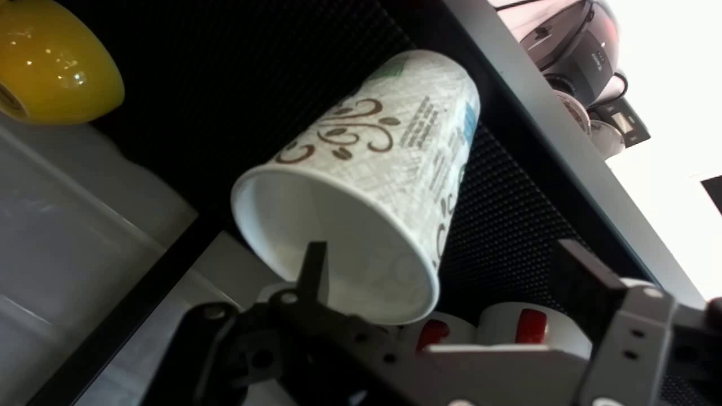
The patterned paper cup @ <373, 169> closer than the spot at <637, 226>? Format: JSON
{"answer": true}
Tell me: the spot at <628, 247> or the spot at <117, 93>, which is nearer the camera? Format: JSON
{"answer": "spot at <628, 247>"}
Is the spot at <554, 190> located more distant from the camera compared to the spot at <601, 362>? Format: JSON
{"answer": true}
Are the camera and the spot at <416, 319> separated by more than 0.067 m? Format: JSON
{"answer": true}
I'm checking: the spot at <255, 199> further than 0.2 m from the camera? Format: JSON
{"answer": false}
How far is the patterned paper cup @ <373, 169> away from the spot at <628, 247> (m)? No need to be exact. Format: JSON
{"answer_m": 0.19}
